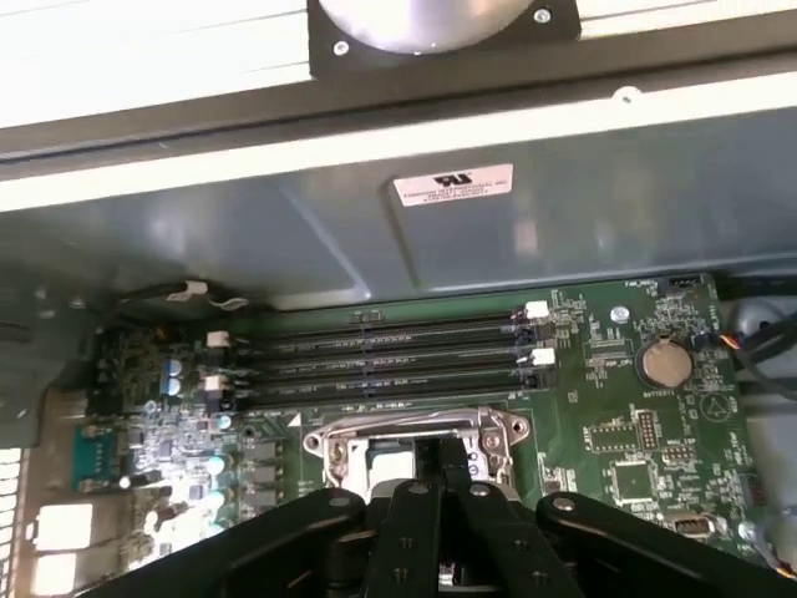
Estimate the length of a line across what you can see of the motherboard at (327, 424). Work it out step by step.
Real span: about 30.5 cm
Edges: (76, 430), (742, 415)
Span in pixels = sqrt((742 - 76)^2 + (430 - 415)^2) = 666 px
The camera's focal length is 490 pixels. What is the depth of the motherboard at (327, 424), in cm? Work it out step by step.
Depth = focal length * real span / span in pixels = 490 * 30.5 / 666 = 22.4 cm
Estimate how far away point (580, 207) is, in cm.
14.9
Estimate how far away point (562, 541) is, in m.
0.103
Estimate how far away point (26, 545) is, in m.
0.203
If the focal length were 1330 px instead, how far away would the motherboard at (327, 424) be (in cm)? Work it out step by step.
Depth = focal length * real span / span in pixels = 1330 * 30.5 / 666 = 60.9 cm
